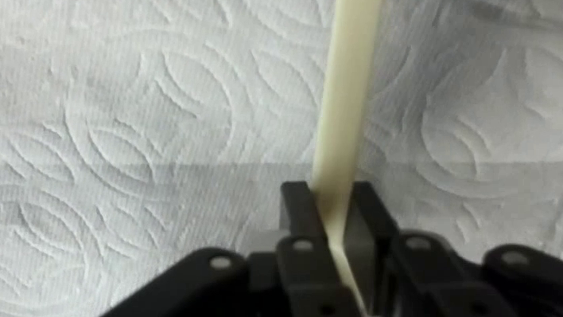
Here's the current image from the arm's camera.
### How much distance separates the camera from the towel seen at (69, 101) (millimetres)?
Roughly 177 mm

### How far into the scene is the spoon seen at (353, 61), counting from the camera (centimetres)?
Roughly 14.7 cm

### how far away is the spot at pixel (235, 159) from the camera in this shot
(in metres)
Roughly 0.188 m

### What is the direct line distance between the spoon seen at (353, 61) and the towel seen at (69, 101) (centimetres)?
Roughly 8.9 cm

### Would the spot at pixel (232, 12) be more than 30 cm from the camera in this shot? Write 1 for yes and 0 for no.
0

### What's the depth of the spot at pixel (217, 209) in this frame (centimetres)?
Roughly 19.5 cm

